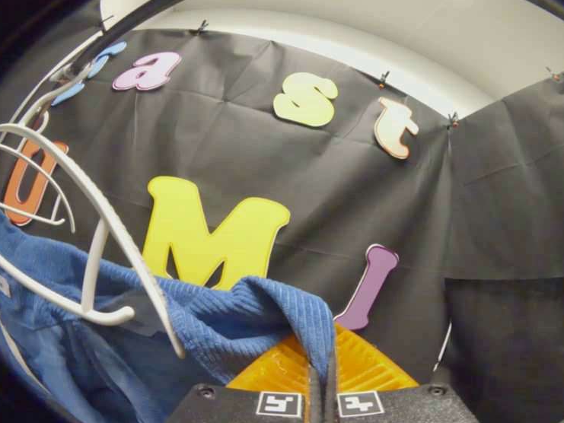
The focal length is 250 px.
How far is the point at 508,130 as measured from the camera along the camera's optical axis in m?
0.535

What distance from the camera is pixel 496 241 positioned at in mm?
506

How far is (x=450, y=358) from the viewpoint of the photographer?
562 mm

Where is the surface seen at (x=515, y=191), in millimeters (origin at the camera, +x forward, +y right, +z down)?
(472, 678, -89)

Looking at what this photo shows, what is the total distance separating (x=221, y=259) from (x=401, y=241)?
0.513 meters

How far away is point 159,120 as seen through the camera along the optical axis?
1.782 ft

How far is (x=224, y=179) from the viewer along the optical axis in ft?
1.857

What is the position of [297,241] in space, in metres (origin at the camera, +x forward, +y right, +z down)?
(0.584, 0.036, 0.082)

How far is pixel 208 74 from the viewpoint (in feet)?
2.018

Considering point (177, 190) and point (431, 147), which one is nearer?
point (177, 190)

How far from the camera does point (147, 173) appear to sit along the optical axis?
521 millimetres

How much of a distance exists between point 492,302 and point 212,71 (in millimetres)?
1154

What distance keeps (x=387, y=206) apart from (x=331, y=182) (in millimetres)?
196

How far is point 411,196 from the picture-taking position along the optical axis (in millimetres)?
708

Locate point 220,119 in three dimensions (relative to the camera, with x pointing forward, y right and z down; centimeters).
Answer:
(59.2, -17.0, -27.4)

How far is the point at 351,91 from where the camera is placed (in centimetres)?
75.5

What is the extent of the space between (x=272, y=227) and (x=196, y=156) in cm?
27.1

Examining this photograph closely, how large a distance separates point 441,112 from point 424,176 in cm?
58.0

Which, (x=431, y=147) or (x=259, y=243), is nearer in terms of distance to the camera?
(x=259, y=243)

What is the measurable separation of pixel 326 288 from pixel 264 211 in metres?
0.262
